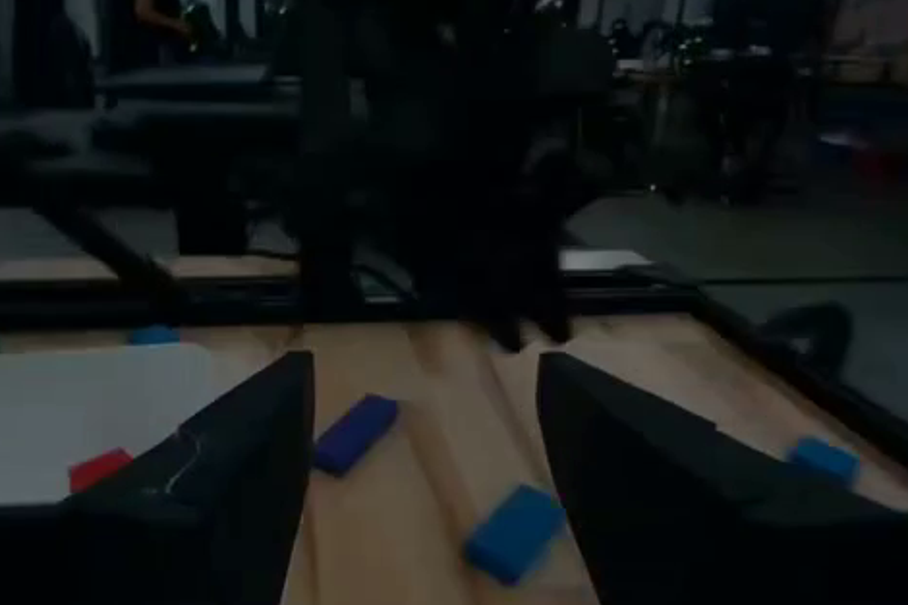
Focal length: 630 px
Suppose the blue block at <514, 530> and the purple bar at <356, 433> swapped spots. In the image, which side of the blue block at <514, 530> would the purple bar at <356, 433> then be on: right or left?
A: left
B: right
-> B
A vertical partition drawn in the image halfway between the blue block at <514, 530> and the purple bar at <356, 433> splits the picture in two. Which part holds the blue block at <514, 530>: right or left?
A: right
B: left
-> A
